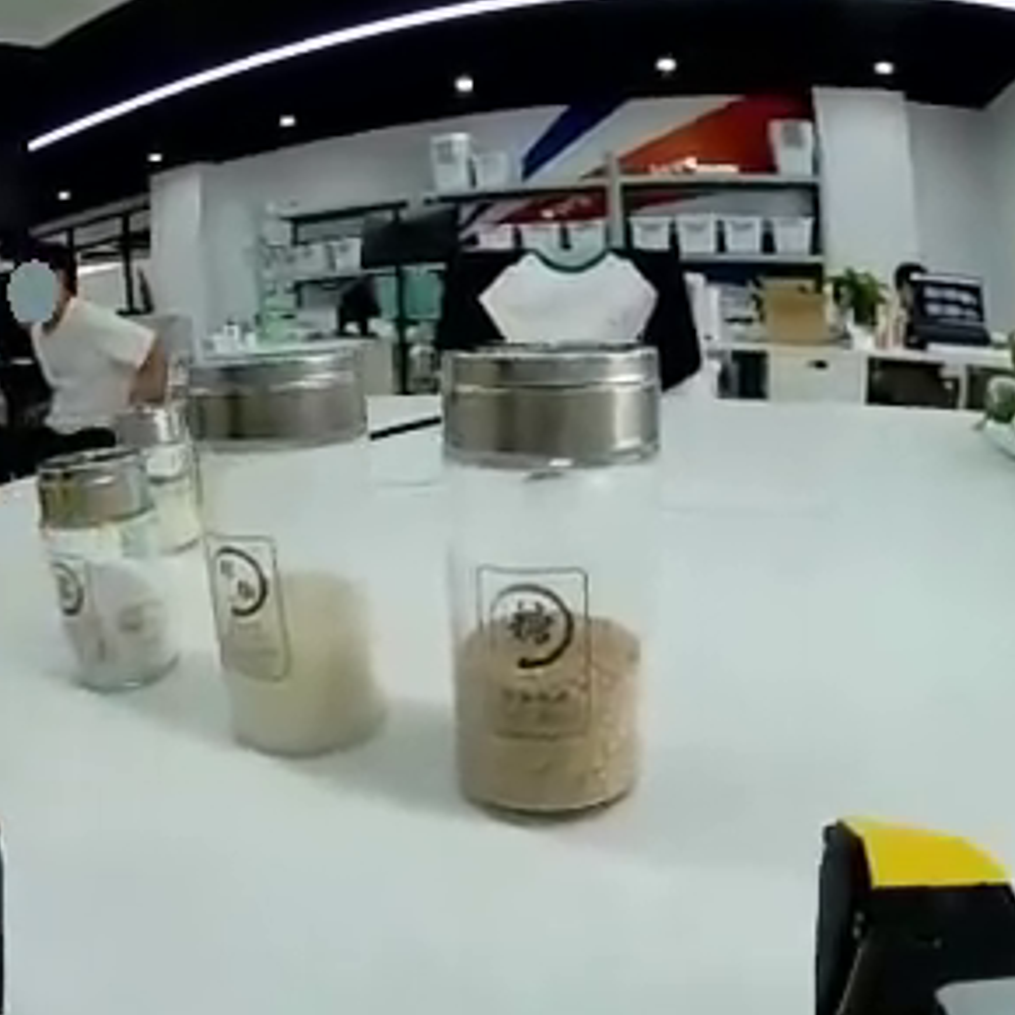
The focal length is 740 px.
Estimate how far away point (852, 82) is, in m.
3.836
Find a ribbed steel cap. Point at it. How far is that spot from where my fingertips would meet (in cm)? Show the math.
Where the fingertips would meet: pixel (471, 798), depth: about 12.8 cm
Ribbed steel cap: pixel (575, 404), depth: about 15.6 cm
Ahead = object depth - fingertip depth = 15.6 - 12.8 = 2.8 cm
Right of the fingertips: about 2.4 cm
Down from the fingertips: about -7.6 cm
Straight-line distance = sqrt(ahead^2 + right^2 + down^2) = sqrt(2.8^2 + 2.4^2 + (-7.6)^2) = 8.4 cm
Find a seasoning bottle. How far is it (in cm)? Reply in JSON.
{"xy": [92, 498], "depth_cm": 24.7}
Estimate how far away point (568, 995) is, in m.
0.123
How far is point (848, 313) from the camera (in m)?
2.672
